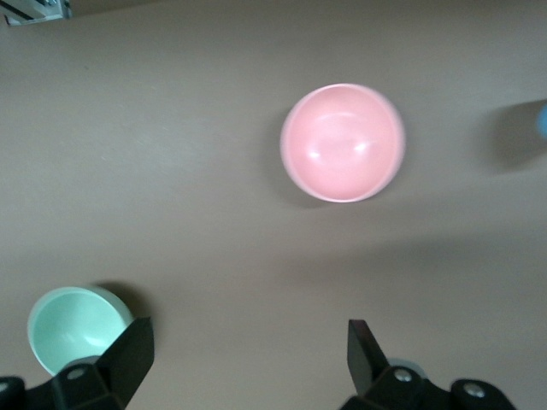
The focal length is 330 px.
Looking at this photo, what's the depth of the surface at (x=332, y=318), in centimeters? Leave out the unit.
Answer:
46.2
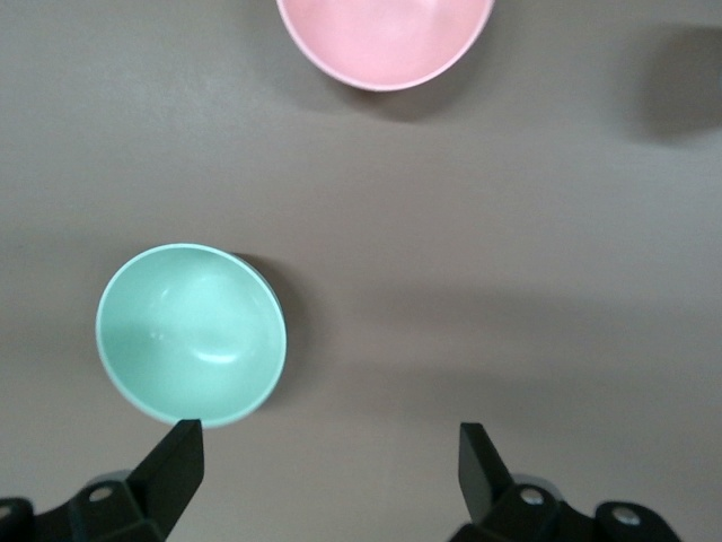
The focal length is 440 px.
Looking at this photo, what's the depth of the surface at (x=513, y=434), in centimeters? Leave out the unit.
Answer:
37.0
